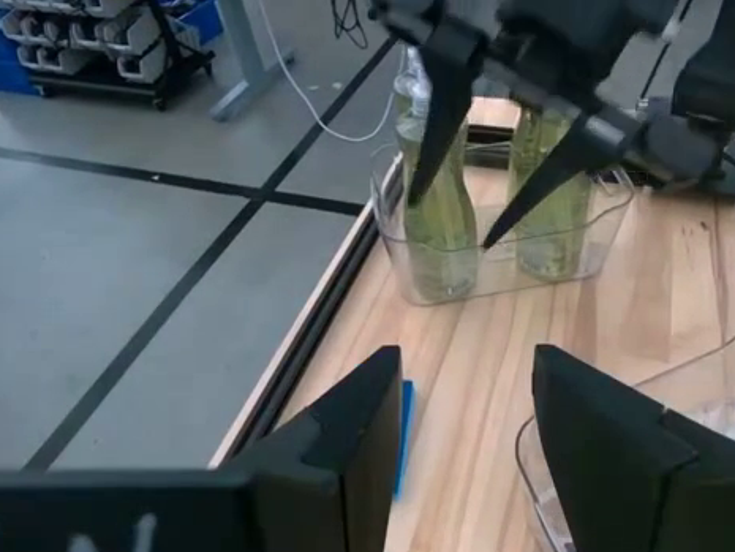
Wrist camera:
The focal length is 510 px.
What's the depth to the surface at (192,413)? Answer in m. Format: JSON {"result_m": 1.513}
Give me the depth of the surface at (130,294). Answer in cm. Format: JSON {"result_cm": 189.6}
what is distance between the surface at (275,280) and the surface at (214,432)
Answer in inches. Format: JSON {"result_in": 22.2}
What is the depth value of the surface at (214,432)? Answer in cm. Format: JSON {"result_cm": 145.9}
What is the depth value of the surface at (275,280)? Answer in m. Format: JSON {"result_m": 1.824}
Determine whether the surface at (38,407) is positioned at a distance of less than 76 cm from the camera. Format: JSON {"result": false}
